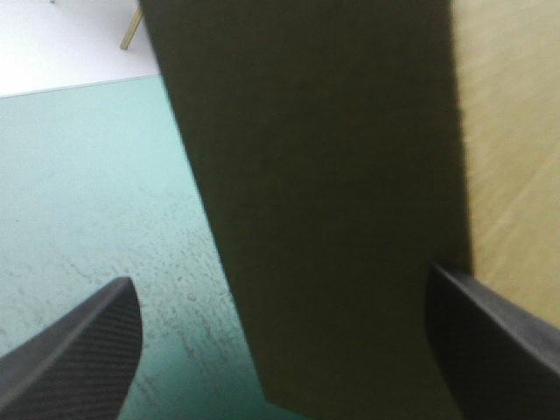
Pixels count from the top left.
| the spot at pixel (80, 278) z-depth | 40.7 centimeters |
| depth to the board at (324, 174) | 12.5 centimeters |
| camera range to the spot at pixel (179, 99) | 14.2 centimeters |
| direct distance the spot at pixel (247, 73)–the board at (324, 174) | 3.6 centimeters |
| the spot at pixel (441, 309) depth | 10.9 centimeters |
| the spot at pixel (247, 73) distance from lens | 12.4 centimeters |
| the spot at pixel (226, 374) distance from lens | 39.9 centimeters |
